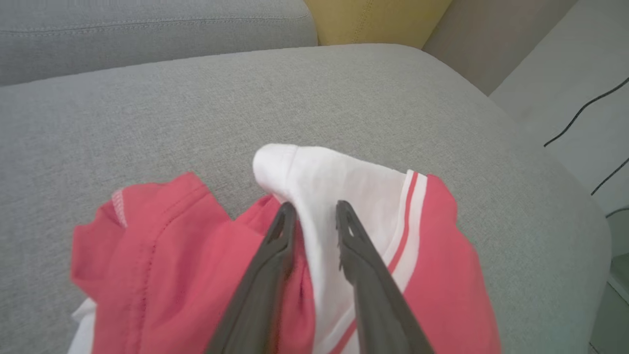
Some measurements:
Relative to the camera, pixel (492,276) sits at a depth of 20.7 cm.
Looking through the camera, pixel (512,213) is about 26.1 cm away.
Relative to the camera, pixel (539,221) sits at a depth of 27.3 cm.
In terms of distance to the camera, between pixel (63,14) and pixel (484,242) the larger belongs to pixel (63,14).
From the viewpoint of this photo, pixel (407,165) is 24.3 cm away.
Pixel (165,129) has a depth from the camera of 18.9 cm.
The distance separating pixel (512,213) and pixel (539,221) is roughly 4.7 cm.
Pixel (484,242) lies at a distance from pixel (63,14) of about 58.9 cm.
